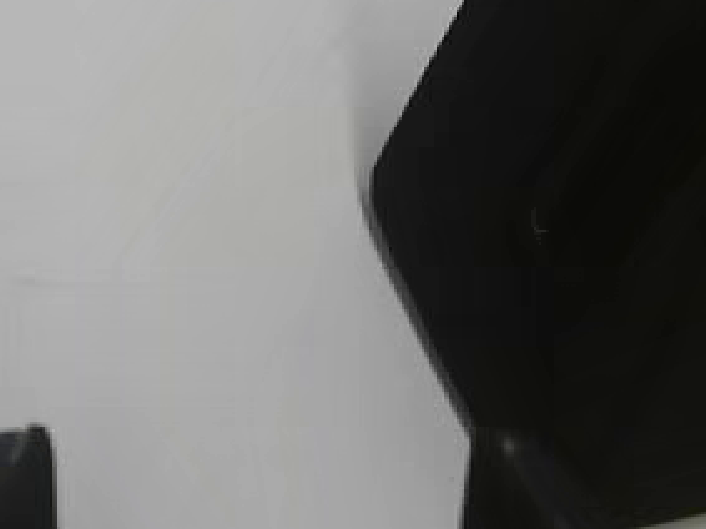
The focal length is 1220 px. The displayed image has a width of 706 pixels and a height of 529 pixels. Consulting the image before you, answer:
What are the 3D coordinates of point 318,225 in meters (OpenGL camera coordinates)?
(-0.014, 0.015, -0.479)

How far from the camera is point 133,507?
391 mm

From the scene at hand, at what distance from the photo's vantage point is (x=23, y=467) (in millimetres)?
105

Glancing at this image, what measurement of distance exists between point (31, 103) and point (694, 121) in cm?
28.2

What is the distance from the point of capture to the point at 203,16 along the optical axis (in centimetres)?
55.1

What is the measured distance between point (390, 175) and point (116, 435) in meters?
0.14

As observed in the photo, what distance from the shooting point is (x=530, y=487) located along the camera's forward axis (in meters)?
0.11

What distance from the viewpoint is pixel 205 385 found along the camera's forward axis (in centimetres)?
42.4

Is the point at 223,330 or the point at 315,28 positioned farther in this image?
the point at 315,28

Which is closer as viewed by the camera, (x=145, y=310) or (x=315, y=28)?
(x=145, y=310)

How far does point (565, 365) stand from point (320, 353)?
8.9 cm

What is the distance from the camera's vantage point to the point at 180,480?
39.9 cm

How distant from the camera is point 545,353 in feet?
1.34

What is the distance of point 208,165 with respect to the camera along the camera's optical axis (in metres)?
0.49

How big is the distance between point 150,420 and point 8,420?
0.05 meters

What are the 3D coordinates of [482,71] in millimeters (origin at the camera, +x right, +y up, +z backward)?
(42, 63, -400)

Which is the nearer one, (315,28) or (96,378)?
(96,378)

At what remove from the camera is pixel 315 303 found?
0.45m

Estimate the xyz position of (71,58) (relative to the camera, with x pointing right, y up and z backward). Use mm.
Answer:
(-122, 89, -520)

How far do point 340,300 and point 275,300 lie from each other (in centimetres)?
2.4

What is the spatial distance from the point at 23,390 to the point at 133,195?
98 millimetres
